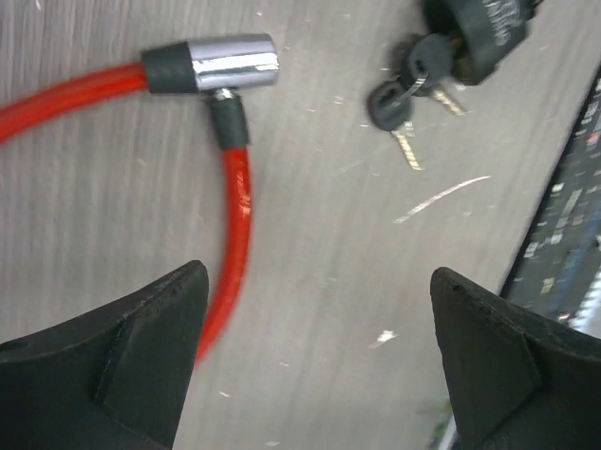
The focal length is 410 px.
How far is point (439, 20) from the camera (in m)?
0.229
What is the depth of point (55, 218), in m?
0.206
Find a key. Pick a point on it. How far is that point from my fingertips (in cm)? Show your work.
Where the fingertips would meet: at (316, 274), depth: about 14.9 cm
Key: at (428, 58), depth: about 22.8 cm
Forward = object depth - fingertip depth = 22.8 - 14.9 = 7.9 cm
Right of the fingertips: about 6.1 cm
Down from the fingertips: about -11.1 cm
Total distance = sqrt(forward^2 + right^2 + down^2) = sqrt(7.9^2 + 6.1^2 + (-11.1)^2) = 14.9 cm
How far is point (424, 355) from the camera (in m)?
0.348
